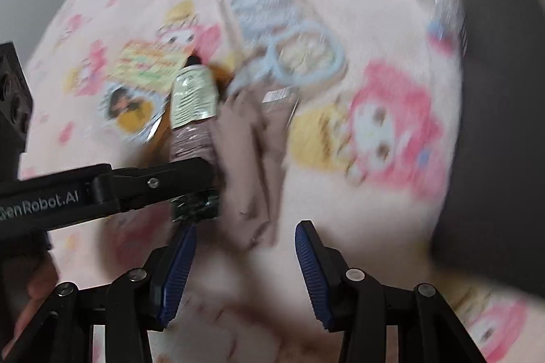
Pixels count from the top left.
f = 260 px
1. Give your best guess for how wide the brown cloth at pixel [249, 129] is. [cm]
4.2 centimeters
